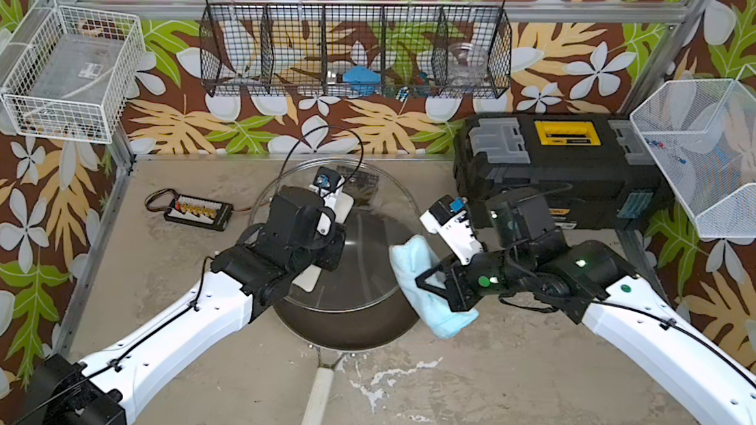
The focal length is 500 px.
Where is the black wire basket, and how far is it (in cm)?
(327, 40), 99.1 cm
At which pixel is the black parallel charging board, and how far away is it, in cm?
(186, 209), 110.8 cm
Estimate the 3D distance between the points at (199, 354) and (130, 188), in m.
0.77
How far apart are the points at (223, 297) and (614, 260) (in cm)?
42.4
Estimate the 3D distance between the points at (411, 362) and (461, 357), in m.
0.10
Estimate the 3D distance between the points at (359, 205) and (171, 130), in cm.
49.7
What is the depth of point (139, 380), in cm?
44.9
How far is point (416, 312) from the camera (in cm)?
76.3
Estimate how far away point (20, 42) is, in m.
0.84
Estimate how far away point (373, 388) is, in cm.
88.1
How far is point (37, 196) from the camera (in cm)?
91.9
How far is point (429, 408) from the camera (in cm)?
86.0
